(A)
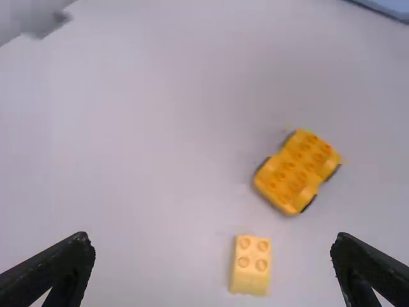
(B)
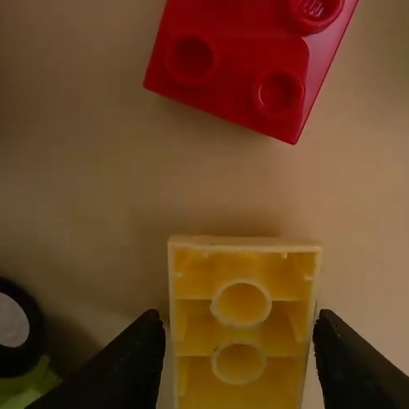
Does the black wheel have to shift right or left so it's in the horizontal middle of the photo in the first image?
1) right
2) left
2)
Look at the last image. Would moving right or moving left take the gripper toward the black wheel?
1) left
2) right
1)
